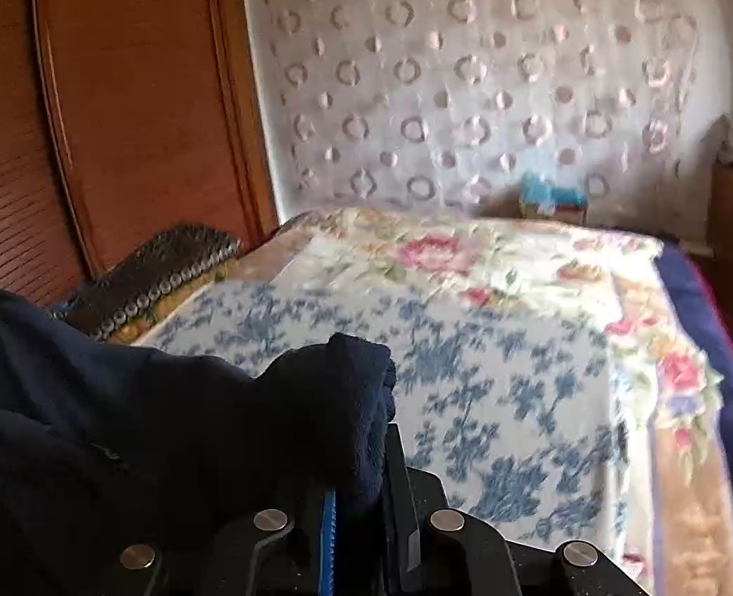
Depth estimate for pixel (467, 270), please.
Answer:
115.8 centimeters
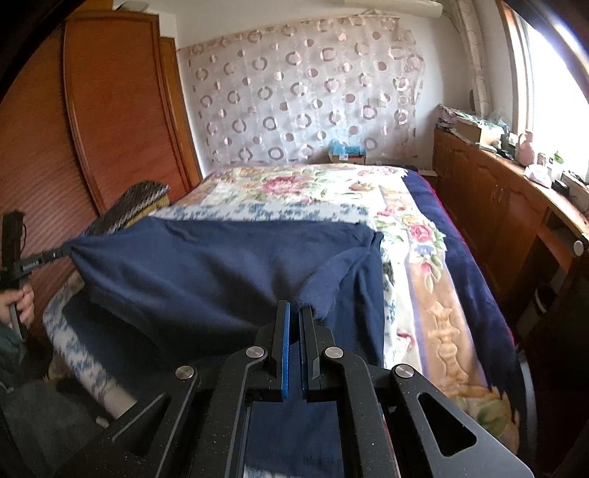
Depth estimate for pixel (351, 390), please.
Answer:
5.7 centimeters
